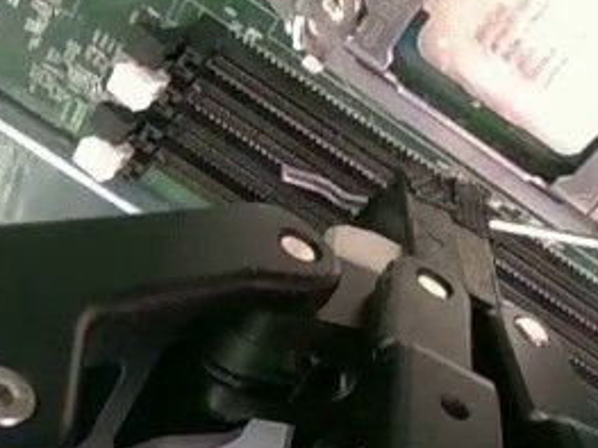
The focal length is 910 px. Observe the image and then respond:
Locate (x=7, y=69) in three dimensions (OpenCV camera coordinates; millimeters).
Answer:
(-65, -34, 209)

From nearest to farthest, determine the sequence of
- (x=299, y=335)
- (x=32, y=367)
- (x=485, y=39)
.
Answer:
(x=32, y=367) → (x=299, y=335) → (x=485, y=39)

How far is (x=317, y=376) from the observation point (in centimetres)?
11.2

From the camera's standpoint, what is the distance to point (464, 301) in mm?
119

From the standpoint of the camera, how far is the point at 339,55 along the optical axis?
0.179 meters

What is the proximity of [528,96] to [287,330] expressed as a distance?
8.3 centimetres

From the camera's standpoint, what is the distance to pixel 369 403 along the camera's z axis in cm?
9.2

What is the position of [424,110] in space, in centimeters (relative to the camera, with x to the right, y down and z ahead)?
(2.5, -2.2, 17.9)

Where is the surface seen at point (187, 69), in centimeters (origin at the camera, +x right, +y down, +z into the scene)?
(-2.2, -3.1, 18.4)

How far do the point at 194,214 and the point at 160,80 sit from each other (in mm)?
79

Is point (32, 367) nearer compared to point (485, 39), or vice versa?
point (32, 367)

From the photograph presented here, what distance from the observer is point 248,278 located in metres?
0.102

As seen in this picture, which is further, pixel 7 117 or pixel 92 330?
pixel 7 117

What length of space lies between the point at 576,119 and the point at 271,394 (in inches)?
3.48

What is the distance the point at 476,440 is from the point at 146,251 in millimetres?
39

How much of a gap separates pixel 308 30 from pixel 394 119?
0.025 m

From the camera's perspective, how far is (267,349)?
0.107m

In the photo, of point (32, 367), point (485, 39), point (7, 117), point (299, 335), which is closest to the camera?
point (32, 367)

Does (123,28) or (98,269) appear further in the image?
(123,28)

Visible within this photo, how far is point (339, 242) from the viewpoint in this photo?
0.414 feet

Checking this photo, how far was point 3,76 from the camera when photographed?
0.210 meters

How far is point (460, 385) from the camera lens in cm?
9.4

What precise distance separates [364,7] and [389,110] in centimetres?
2.3
